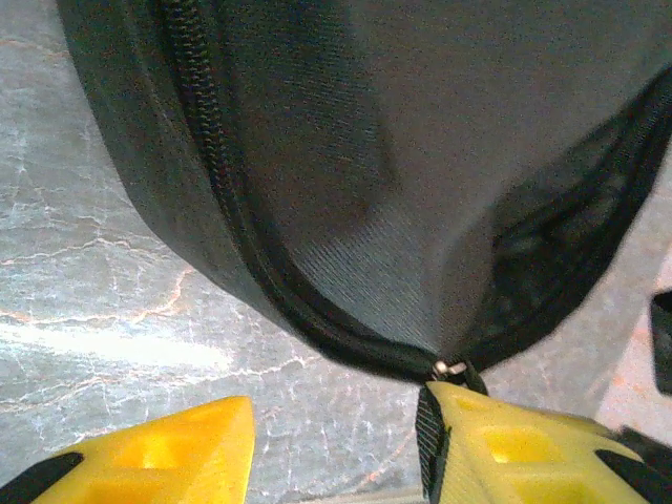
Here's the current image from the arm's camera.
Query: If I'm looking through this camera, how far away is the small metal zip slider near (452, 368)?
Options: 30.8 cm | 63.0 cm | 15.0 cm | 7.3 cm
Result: 15.0 cm
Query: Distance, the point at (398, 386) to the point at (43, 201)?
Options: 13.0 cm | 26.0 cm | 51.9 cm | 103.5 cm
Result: 26.0 cm
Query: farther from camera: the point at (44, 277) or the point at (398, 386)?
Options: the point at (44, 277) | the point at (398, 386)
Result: the point at (398, 386)
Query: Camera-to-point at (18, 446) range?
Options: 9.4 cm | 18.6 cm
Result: 18.6 cm
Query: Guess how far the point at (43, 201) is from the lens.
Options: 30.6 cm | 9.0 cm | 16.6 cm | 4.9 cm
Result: 16.6 cm
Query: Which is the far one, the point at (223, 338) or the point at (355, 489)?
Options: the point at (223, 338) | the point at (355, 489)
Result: the point at (355, 489)
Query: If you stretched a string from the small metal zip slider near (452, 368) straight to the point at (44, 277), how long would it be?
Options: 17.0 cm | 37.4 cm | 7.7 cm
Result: 17.0 cm
